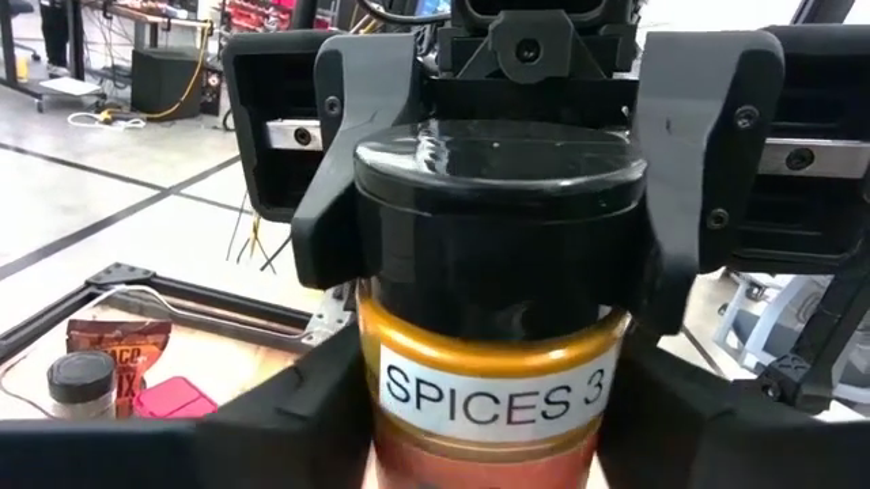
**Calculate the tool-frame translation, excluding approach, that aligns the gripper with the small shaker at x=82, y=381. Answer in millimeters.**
The gripper should go 301 millimeters left and 167 millimeters down.

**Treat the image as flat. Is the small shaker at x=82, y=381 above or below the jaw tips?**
The small shaker at x=82, y=381 appears below the jaw tips in the image.

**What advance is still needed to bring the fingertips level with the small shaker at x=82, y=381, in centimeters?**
Approximately 19.8 centimeters.

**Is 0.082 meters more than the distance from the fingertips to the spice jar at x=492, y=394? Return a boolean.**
true

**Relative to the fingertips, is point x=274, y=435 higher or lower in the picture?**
In the picture, point x=274, y=435 appears lower than the fingertips.

